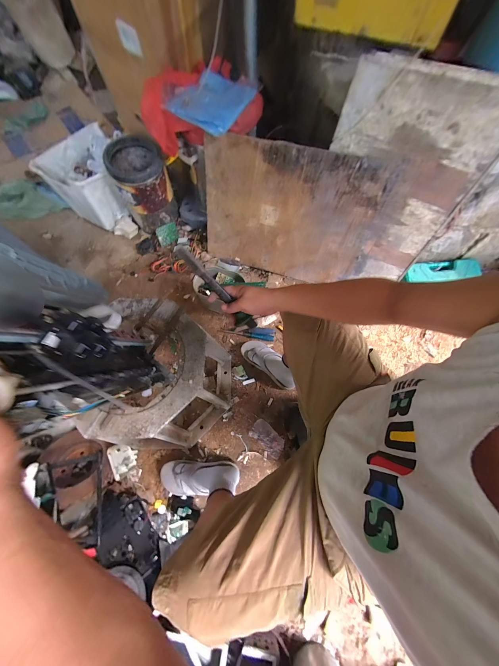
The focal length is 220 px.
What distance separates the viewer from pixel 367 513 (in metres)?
0.239

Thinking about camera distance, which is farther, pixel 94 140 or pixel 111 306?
pixel 94 140

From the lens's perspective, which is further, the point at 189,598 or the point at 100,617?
the point at 189,598

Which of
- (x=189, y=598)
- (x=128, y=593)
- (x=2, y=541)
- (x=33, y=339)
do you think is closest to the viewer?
(x=2, y=541)

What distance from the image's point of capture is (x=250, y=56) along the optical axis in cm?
90.2

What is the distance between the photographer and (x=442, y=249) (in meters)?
1.013

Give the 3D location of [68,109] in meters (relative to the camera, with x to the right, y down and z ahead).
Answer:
(-1.398, -1.719, 1.712)

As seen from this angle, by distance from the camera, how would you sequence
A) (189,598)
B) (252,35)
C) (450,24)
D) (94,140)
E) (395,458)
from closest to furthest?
(395,458) → (189,598) → (450,24) → (252,35) → (94,140)

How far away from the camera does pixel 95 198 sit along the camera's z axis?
1.085 metres

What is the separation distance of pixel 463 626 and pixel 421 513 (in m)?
0.060

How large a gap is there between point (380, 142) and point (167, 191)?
0.918 meters

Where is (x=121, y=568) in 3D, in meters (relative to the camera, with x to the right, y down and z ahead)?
(-0.372, 0.686, 0.647)

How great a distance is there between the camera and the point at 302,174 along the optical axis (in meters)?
0.825

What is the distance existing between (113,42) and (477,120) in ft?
4.220

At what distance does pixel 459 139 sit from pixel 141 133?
1.401 metres

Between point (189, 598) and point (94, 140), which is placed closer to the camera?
point (189, 598)

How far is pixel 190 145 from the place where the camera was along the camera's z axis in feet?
3.193

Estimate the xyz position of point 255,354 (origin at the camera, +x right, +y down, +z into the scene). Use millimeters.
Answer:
(24, 90, 939)

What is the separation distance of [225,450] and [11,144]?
8.236 feet

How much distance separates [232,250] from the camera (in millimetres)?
1147

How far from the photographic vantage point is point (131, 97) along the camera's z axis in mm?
1032

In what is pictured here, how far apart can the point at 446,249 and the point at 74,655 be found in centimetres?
144.8

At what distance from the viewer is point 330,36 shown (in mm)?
853
